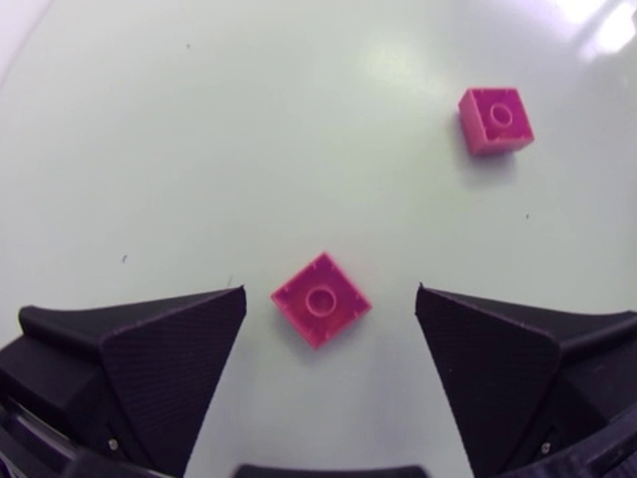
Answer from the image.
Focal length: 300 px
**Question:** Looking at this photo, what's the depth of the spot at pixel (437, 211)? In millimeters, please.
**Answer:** 143 millimeters

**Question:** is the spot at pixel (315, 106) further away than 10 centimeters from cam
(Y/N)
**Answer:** Y

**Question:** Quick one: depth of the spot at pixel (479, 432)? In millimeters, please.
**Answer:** 65 millimeters

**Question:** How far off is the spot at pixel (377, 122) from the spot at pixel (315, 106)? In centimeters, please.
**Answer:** 3.5 centimeters

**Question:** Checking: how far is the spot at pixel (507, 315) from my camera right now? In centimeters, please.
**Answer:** 6.3 centimeters

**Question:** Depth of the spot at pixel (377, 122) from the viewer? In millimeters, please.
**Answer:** 150 millimeters

